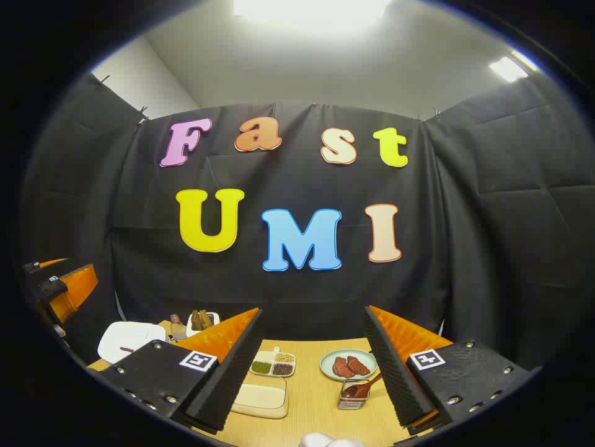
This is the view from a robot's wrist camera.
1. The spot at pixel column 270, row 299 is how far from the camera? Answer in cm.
80.3 cm.
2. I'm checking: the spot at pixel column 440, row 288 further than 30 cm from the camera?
Yes.
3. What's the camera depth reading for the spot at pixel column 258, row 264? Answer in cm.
81.9 cm.
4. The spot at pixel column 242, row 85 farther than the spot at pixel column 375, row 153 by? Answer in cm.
71.5 cm.
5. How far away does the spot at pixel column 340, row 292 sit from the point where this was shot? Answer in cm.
82.3 cm.
